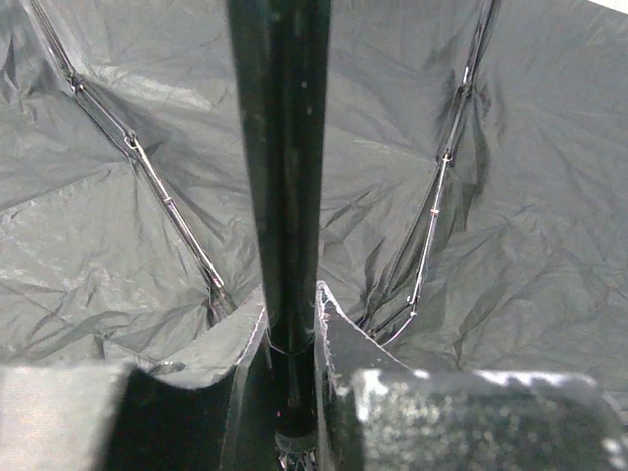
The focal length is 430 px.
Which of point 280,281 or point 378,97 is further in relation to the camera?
point 378,97

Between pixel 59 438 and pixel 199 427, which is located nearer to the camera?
pixel 59 438

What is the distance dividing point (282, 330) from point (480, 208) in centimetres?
29.4

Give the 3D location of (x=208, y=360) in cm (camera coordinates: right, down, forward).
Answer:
(-1.9, 2.3, 7.7)

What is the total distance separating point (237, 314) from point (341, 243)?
0.674 ft

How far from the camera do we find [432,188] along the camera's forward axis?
331 mm

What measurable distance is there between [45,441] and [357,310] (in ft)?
0.834

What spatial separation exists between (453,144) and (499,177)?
2.14 inches

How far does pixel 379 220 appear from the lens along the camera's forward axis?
31.7cm

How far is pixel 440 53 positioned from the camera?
0.408m

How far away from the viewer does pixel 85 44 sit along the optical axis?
400 mm

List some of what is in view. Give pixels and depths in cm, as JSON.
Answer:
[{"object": "shaft", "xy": [279, 177], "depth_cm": 6.0}]

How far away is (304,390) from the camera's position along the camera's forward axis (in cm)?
10.0

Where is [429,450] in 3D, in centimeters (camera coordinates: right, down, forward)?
(0.8, 1.5, 2.9)

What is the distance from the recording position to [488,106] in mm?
380

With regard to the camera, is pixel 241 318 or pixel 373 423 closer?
pixel 373 423

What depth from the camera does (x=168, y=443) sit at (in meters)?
0.046

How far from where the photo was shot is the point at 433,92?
380mm
